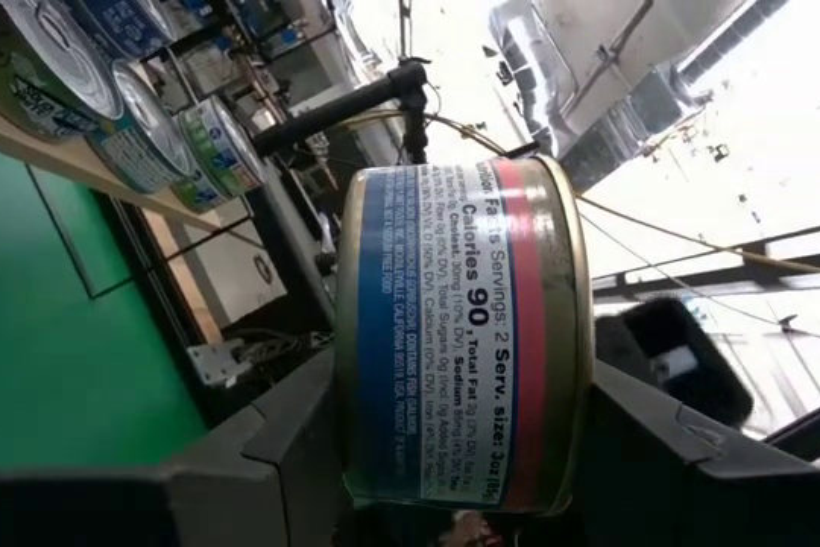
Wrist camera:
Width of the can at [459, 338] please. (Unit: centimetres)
About 4.4 cm, judging by the image.
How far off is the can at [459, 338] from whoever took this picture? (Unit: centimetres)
Approximately 8.2 cm.
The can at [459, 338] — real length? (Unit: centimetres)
It's about 6.5 cm long.
